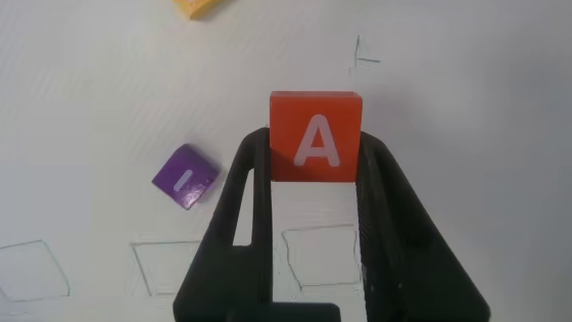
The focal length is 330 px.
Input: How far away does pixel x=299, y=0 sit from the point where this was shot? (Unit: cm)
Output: Approximately 18.6 cm.
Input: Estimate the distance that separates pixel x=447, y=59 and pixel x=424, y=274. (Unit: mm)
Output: Straight line: 158 mm.
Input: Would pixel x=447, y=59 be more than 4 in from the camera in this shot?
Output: Yes.
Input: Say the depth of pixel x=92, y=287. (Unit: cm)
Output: Depth: 25.4 cm.
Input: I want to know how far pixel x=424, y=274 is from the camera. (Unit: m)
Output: Looks like 0.073 m.
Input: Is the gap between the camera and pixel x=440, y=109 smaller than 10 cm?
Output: No.
